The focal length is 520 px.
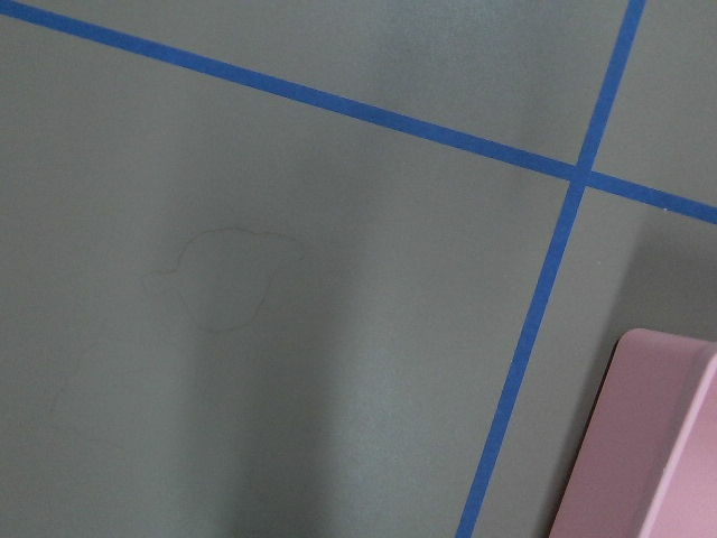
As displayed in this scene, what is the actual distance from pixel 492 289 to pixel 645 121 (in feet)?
0.456

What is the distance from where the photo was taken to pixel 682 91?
31.6 centimetres

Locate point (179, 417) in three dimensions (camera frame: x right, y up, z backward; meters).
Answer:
(-0.118, -0.099, -0.340)

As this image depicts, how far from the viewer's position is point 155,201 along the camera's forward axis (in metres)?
0.332

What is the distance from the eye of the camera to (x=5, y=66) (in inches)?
12.95

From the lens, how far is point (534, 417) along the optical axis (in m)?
0.332

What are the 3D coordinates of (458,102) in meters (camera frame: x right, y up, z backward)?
(0.061, 0.102, -0.321)

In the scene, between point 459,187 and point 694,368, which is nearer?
point 694,368

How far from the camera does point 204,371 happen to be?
1.109 ft

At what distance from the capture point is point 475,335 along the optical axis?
33.0cm

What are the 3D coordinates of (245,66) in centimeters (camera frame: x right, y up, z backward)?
(-7.1, 12.6, -32.4)

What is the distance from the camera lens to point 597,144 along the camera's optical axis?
0.320m

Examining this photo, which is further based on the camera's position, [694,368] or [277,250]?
[277,250]

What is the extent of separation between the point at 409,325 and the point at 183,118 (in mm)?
195

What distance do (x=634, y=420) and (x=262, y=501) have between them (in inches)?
9.15

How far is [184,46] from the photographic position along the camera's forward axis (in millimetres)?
325

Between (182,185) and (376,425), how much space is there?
0.199 metres

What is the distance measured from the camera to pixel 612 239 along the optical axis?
323 mm

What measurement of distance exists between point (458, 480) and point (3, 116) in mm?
376

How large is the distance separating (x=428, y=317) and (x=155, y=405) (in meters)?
0.188
